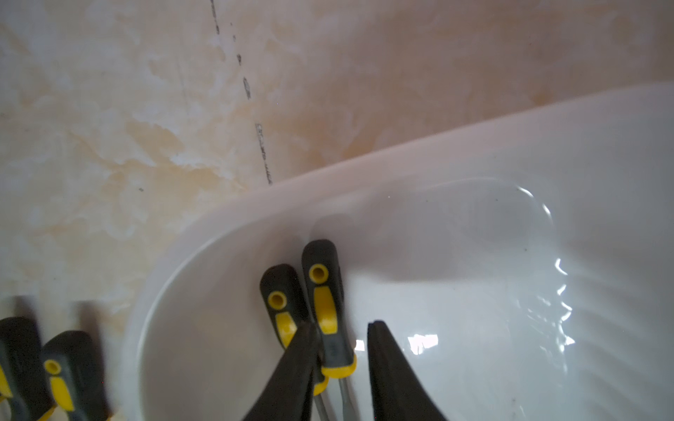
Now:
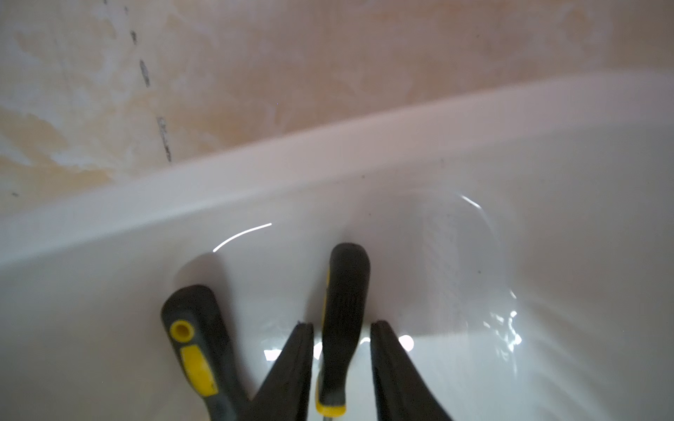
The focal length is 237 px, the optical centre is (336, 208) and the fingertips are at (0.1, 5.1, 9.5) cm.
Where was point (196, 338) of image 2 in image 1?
[288, 305]
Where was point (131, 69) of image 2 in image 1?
[236, 85]
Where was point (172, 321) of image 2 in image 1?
[269, 292]
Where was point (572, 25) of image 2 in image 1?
[617, 31]
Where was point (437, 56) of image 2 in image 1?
[494, 63]
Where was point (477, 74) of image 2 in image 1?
[529, 76]
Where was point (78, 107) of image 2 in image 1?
[193, 118]
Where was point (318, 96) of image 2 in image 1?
[389, 102]
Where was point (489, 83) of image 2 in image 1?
[540, 84]
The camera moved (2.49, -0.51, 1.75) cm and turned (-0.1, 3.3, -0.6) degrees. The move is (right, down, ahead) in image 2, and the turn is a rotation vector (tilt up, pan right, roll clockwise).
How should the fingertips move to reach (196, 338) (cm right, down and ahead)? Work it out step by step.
In image 1: (288, 305)
Lens distortion: small
Without the rotation = (288, 305) rotated by (0.1, -3.3, 0.6) degrees = (273, 305)
Disparity in x = 273 - 196 = 77 px
Pixels from centre = 273 - 336 = -63 px
Depth = (focal length × move right - pixels from centre × move ahead) / disparity = (237 × 2.49 - (-63) × 1.75) / 77 = (590.13 - (-110.25)) / 77 = 700.38 / 77 = 9.1 cm
Right of the camera ≈ -5.4 cm
Down from the camera ≈ 4.7 cm
Offset = (right, down, depth) - fingertips = (-5.4, 4.7, 9.1) - (0.1, 5.1, 9.5) = (-5.5, -0.4, -0.4) cm
Between the fingers? no
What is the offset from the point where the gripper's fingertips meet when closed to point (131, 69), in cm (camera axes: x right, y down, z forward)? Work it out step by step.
In image 1: (236, 85)
Lens distortion: small
Without the rotation = (236, 85) rotated by (0.1, -3.3, 0.6) degrees = (221, 80)
Disparity in x = 221 - 131 = 90 px
Pixels from centre = 221 - 336 = -115 px
Depth = (focal length × move right - pixels from centre × move ahead) / disparity = (237 × 2.49 - (-115) × 1.75) / 90 = (590.13 - (-201.25)) / 90 = 791.38 / 90 = 8.8 cm
Right of the camera ≈ -7.6 cm
Down from the camera ≈ -4.8 cm
Offset = (right, down, depth) - fingertips = (-7.6, -4.8, 8.8) - (0.1, 5.1, 9.5) = (-7.7, -9.9, -0.7) cm
Between the fingers? no
